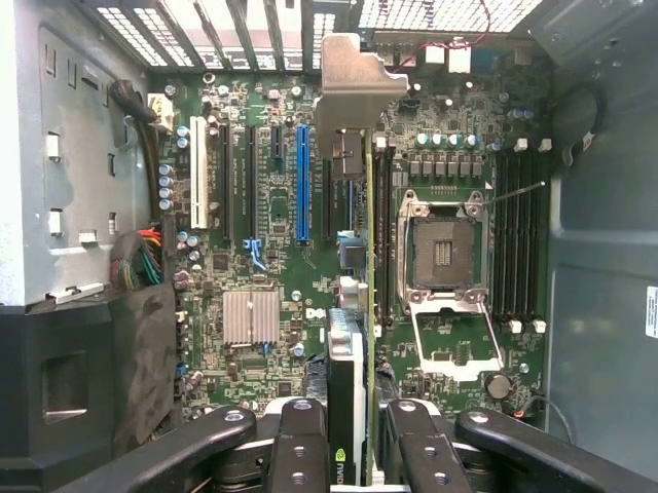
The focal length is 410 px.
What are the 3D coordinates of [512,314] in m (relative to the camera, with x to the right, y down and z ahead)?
(0.154, 0.053, 0.337)

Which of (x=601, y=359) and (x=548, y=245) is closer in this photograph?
(x=601, y=359)

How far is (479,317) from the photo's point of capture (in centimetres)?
34.1

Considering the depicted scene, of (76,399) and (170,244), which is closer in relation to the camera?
(76,399)

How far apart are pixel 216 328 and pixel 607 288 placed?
29.1 centimetres

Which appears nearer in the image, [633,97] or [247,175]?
[633,97]

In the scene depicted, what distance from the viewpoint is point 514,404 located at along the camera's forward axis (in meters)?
0.346

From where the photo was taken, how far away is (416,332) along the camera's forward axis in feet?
1.017

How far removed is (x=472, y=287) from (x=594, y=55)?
0.602ft

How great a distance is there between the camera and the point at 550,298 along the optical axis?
1.102 feet

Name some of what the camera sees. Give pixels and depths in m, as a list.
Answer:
- CPU socket [443, 247]: 0.334 m
- gpu [346, 359]: 0.125 m

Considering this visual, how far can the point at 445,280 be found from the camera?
0.335m

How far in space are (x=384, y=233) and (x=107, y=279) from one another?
0.203 meters

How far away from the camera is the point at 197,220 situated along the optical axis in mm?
313

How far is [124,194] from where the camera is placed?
28.2 cm

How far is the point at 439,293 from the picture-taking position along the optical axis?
13.15 inches

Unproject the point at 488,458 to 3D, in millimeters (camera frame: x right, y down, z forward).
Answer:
(38, 49, 95)

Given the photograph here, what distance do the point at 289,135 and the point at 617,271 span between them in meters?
0.254
